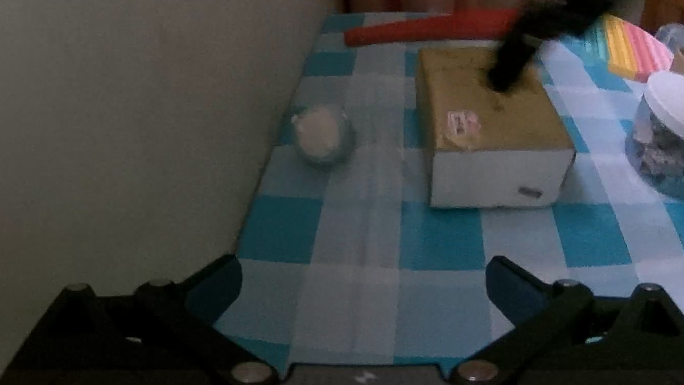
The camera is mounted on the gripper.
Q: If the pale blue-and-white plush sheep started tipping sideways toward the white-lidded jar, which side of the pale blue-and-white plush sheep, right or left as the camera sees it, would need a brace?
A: right
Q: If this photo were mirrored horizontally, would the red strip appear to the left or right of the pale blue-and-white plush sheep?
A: left
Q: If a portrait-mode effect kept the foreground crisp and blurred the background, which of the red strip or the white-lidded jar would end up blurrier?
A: the red strip
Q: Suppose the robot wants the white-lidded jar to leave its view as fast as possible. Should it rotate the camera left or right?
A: left
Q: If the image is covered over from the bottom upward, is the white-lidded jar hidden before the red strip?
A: yes
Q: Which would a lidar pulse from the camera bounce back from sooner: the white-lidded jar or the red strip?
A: the white-lidded jar
